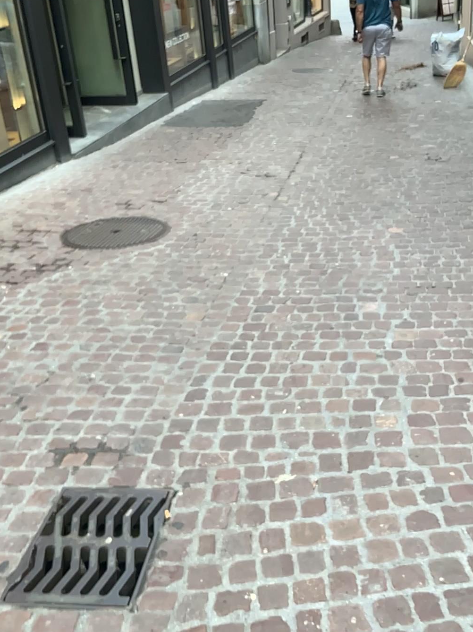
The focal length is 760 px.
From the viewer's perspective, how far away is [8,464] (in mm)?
2792

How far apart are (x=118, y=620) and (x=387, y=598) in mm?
724

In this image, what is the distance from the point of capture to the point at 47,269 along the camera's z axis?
4.67 metres

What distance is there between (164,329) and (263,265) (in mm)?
973

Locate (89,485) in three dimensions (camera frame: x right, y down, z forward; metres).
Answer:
(-0.50, 0.58, 2.65)

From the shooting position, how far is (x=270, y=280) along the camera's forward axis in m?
4.29

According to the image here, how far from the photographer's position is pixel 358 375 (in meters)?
3.15

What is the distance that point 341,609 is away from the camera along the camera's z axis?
199cm

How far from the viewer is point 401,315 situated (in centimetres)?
367

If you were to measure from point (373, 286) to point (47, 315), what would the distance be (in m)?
1.73

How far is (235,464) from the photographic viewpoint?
2675 millimetres

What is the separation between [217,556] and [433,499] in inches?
27.3

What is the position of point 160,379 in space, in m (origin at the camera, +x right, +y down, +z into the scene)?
(-0.32, 0.27, 3.29)

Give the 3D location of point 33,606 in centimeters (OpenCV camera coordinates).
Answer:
(-56, 80, 214)

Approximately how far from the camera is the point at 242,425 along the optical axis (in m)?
2.90

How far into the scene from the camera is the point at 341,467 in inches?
101
